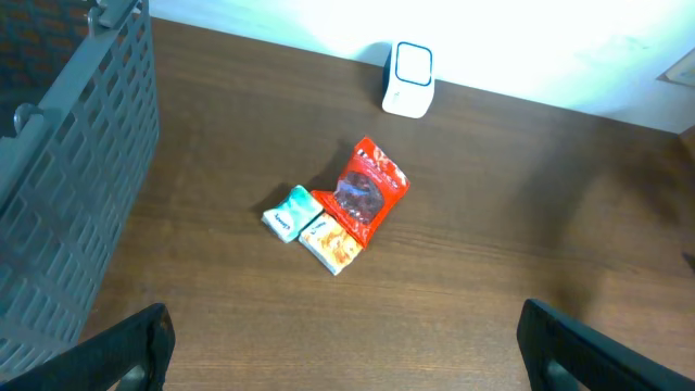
Seen from the wrist camera, the small teal packet is offset from the fingertips by eighty-one millimetres left.
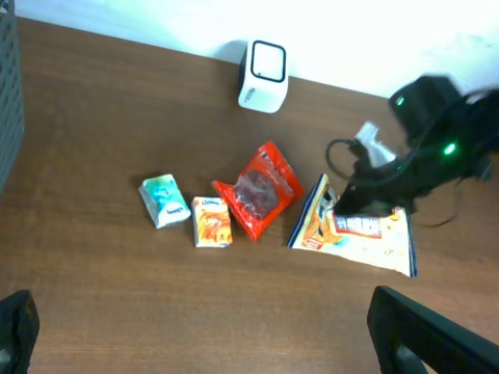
Seen from the wrist camera, the yellow chip bag at (210,207) is offset from the fingertips by six millimetres right.
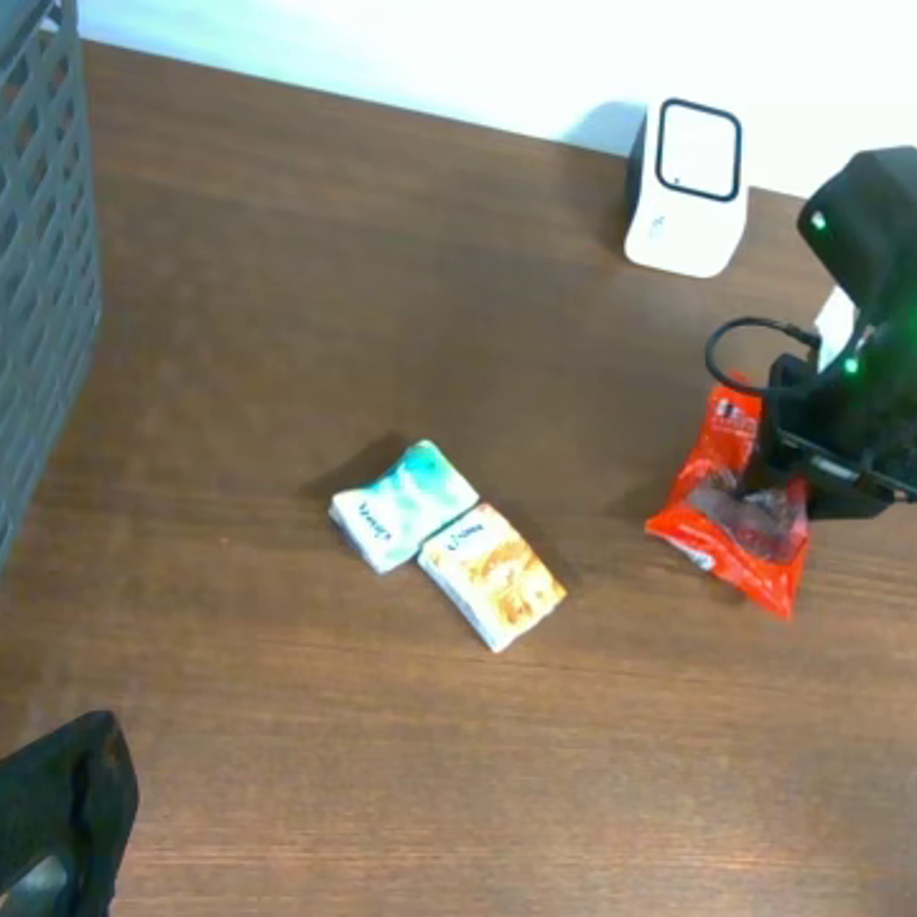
Seen from the wrist camera, the red bag at (737,533) is offset from the fingertips by one hundred twenty millimetres right.
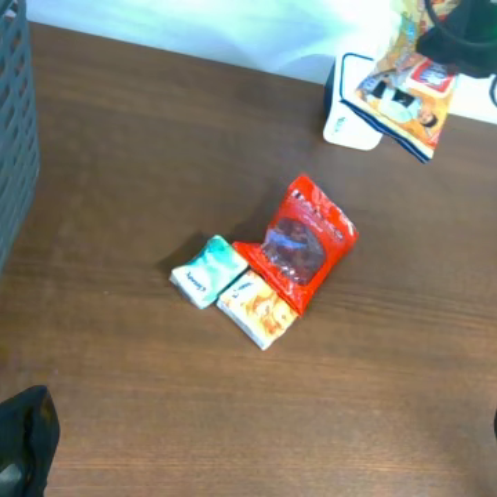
Seen from the wrist camera, the small teal packet is offset from the fingertips by eighty-one millimetres left.
